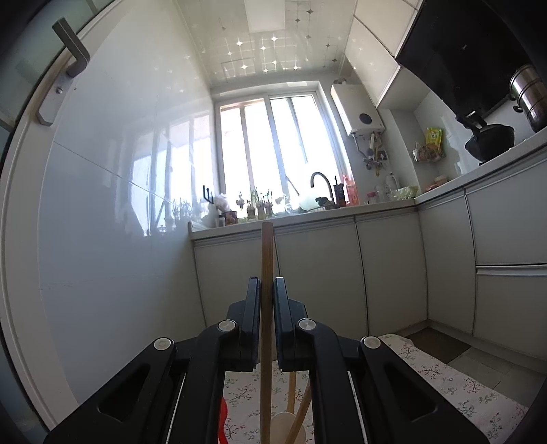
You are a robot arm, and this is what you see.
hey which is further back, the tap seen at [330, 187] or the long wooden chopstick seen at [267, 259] tap
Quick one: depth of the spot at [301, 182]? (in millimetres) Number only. 1707
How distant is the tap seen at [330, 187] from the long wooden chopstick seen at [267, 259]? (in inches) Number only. 55.0
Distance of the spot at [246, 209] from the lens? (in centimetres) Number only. 161.7
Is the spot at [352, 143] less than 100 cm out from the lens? No.
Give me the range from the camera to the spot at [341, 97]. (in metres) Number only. 1.465
